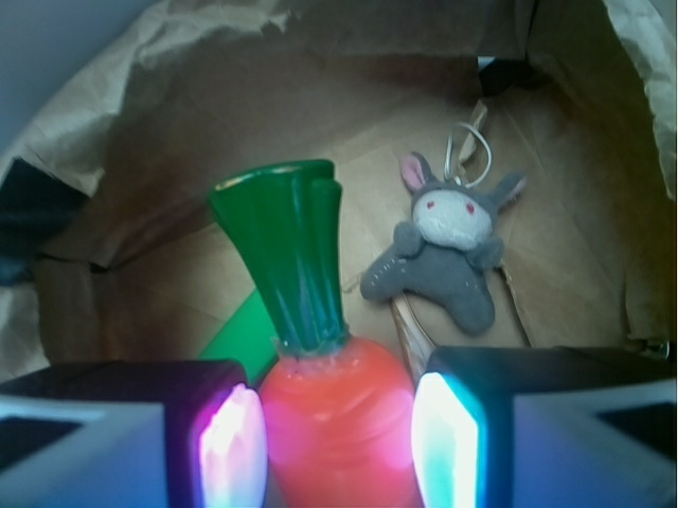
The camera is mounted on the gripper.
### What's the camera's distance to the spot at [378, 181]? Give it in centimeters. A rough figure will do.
19 cm.

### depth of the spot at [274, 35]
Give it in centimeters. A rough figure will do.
13 cm.

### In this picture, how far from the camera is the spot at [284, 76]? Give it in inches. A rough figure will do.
6 in.

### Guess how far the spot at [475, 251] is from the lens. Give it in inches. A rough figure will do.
6 in.

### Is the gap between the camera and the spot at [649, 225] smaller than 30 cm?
Yep.

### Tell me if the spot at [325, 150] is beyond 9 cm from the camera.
Yep.

